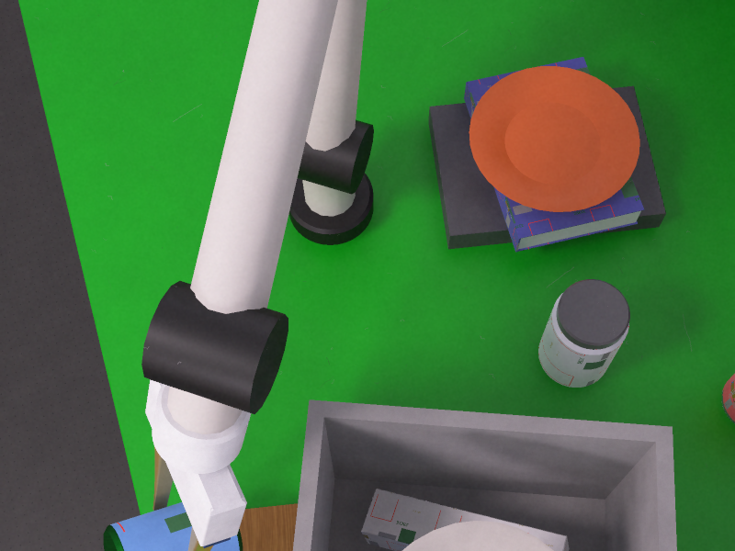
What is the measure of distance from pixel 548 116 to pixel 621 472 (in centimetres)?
41.1

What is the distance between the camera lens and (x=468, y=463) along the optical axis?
3.215ft

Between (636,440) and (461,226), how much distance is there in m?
0.365

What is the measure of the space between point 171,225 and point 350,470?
359 millimetres

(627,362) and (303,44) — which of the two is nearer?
(303,44)

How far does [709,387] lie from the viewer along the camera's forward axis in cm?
111.7

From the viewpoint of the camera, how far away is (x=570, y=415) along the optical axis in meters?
1.106

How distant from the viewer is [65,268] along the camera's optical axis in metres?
2.225

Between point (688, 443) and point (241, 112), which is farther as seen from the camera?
point (688, 443)

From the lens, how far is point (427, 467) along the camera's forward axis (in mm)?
1008

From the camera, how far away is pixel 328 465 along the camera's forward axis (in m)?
0.972

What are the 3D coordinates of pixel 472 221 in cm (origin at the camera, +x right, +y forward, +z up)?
(11.5, 116.1, 5.9)

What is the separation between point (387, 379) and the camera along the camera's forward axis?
1.125 m

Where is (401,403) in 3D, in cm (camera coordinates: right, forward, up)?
(3.5, 111.4, -13.4)

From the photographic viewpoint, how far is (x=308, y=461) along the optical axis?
86.5 centimetres

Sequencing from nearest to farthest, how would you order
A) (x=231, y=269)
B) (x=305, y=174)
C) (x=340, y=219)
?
(x=231, y=269), (x=305, y=174), (x=340, y=219)

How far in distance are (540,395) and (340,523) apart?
0.813ft
